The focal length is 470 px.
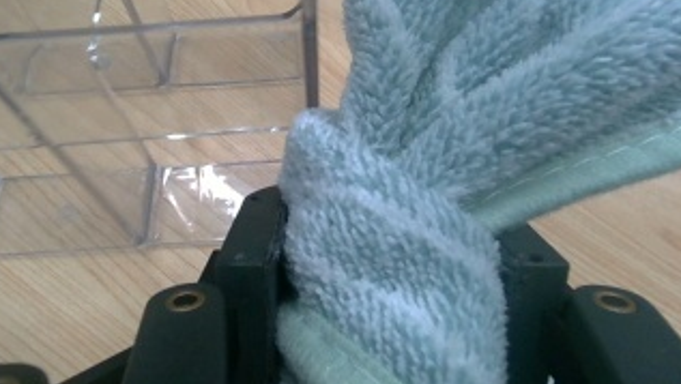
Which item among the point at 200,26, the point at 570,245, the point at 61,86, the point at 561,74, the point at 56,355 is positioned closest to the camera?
the point at 561,74

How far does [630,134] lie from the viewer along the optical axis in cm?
6.7

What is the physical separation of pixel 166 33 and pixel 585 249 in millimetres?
256

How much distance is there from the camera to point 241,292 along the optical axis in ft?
0.238

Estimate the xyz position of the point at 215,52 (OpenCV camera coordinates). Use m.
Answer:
(-0.073, -0.082, 0.271)

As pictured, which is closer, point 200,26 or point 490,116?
point 490,116

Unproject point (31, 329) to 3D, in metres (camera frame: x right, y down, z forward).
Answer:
(-0.129, 0.057, 0.189)

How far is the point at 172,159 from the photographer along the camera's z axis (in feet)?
0.764

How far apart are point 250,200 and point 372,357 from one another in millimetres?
42

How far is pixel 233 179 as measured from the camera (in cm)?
22.7

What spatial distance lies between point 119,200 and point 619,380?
0.217 metres

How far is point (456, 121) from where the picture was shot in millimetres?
72

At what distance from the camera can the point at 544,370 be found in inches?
2.97

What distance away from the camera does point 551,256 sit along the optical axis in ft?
0.246

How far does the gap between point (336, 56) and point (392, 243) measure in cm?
21.7

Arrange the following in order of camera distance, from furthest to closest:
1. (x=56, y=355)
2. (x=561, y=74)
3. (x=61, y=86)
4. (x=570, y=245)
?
(x=61, y=86)
(x=570, y=245)
(x=56, y=355)
(x=561, y=74)

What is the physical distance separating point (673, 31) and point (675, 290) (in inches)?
7.27

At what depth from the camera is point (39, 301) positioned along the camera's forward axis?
0.195m

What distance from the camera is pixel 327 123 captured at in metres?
0.081

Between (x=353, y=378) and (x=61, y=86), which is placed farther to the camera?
(x=61, y=86)

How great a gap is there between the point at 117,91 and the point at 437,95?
0.761 ft

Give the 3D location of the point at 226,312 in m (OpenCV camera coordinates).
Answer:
(-0.018, 0.019, 0.073)

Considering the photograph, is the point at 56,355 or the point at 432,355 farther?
the point at 56,355
